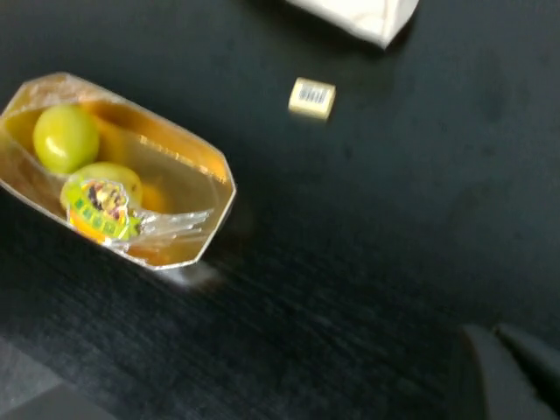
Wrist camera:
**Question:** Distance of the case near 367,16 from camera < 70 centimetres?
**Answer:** yes

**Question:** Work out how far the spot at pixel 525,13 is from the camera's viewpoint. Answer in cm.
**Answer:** 44.6 centimetres

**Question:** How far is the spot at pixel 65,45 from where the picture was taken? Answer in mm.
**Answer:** 485 millimetres

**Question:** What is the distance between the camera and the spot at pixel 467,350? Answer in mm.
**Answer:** 106 millimetres

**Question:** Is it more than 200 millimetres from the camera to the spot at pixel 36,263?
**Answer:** yes

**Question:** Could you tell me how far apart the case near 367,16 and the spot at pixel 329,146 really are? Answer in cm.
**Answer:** 10.9 centimetres

